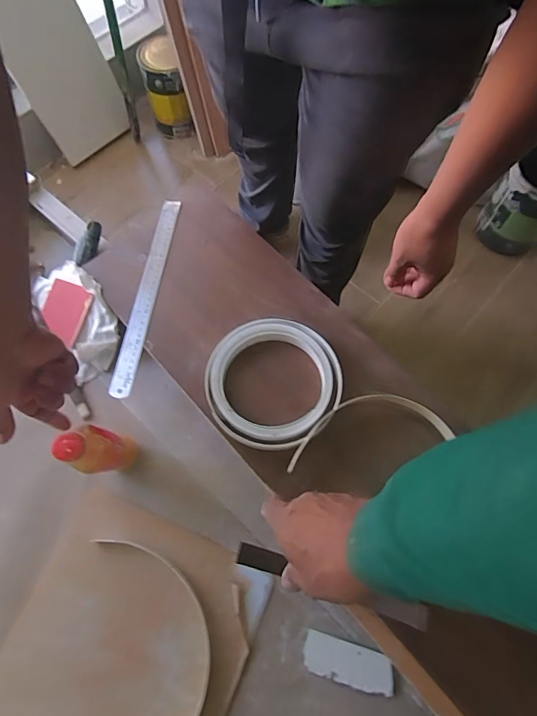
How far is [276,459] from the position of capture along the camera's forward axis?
0.525m

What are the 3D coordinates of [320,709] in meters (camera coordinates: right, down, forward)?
(0.061, 0.407, 0.487)

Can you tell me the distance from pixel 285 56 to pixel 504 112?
24.2 cm

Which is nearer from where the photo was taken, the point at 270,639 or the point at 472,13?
the point at 472,13

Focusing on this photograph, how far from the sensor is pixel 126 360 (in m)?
0.585

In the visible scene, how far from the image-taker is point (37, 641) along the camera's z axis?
505mm

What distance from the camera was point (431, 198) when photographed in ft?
1.536

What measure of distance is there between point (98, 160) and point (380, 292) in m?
0.933

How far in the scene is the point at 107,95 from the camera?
124.1 cm

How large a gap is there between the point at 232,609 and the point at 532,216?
3.365 feet

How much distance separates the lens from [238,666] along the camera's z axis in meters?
0.494

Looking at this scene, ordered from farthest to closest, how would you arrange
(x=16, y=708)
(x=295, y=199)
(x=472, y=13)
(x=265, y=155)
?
(x=295, y=199) → (x=265, y=155) → (x=16, y=708) → (x=472, y=13)

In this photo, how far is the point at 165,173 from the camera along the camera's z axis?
139.0cm

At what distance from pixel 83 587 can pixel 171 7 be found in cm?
118.6

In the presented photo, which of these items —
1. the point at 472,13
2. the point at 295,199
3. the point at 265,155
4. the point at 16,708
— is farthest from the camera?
the point at 295,199

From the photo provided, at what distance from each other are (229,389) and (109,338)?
8.11 inches

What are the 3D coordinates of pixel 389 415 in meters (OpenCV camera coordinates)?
(0.154, 0.073, 0.533)

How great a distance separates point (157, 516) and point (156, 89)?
1.151 meters

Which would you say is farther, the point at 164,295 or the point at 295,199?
the point at 295,199

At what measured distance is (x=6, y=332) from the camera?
39.2 cm

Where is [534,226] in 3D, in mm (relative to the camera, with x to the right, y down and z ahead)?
(649, -322, 1025)

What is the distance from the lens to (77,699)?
483mm
